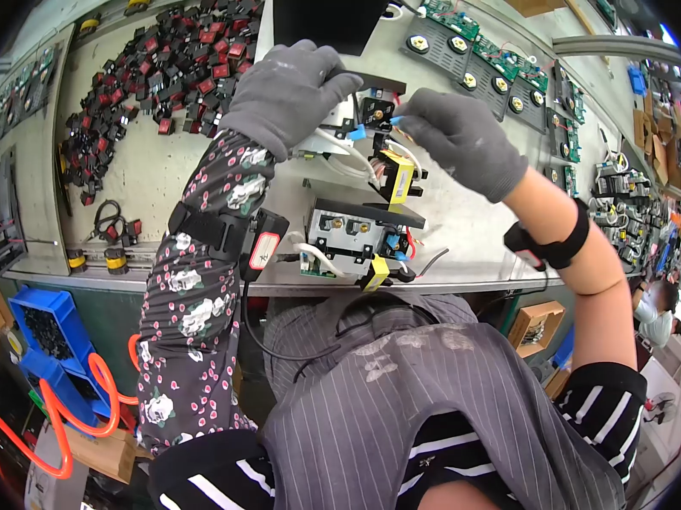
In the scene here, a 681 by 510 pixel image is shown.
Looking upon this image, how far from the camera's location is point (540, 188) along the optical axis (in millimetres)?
180

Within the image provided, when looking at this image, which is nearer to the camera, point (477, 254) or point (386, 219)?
point (386, 219)

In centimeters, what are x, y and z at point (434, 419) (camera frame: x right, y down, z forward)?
(6.8, 11.8, 15.2)

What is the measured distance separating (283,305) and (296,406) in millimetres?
315

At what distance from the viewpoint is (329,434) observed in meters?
0.165

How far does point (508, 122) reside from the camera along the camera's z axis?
0.403m

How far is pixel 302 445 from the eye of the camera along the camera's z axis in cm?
15.9

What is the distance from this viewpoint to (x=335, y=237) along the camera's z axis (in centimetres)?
30.2

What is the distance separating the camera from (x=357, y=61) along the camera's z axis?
32.8 cm

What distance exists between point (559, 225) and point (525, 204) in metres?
0.046

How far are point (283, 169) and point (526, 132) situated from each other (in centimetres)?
51.6

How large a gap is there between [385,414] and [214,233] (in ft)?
0.666

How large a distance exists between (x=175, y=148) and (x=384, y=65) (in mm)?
396

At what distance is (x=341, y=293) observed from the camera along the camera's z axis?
448mm

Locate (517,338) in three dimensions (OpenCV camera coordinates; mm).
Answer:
(525, 242, 616)

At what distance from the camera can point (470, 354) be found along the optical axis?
0.220m

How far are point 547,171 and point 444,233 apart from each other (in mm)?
319

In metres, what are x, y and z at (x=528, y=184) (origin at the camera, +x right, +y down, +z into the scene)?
(0.166, -0.064, 0.181)

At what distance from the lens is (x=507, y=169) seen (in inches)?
7.13
